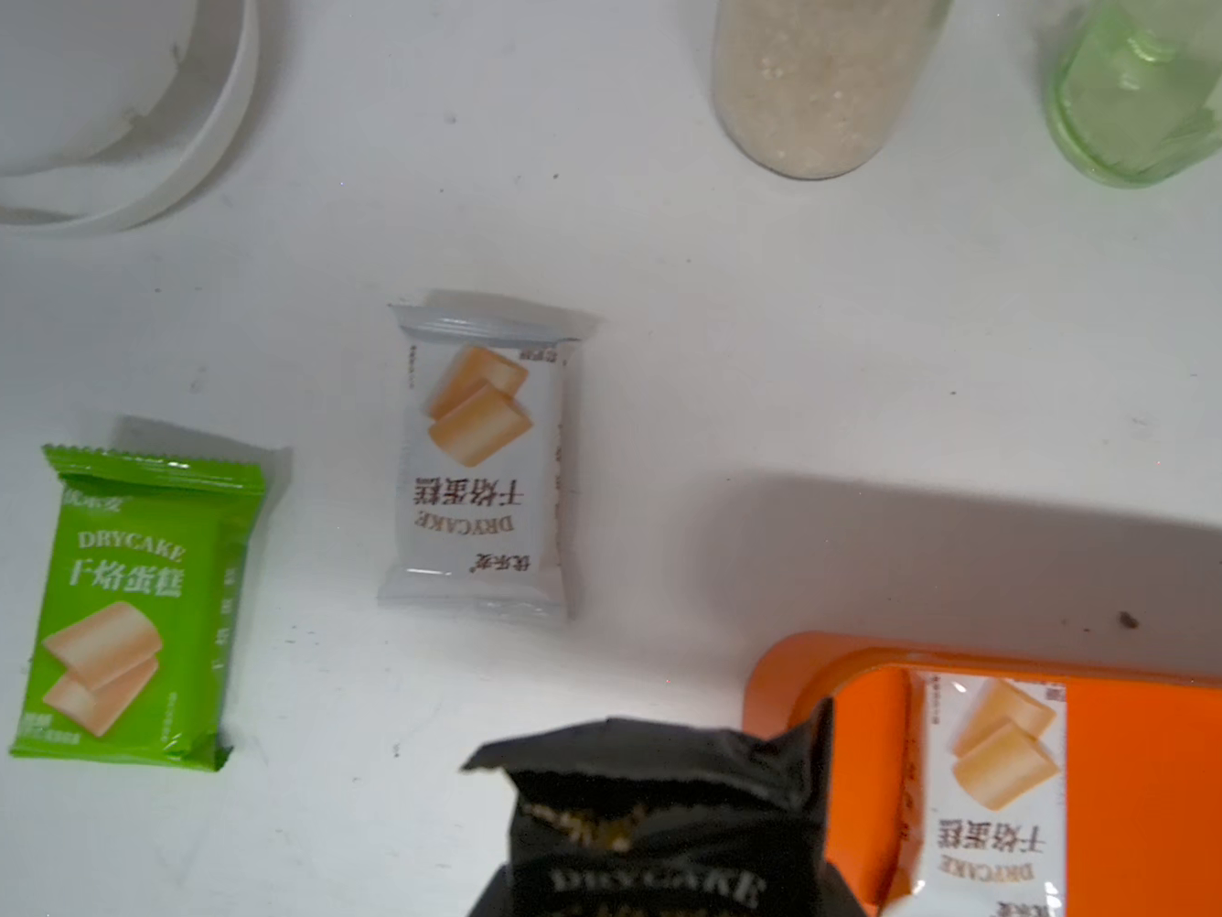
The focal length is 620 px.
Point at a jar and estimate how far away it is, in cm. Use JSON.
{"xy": [817, 86], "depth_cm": 16.4}
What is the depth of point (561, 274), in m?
0.195
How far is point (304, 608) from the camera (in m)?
0.184
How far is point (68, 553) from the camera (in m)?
0.166
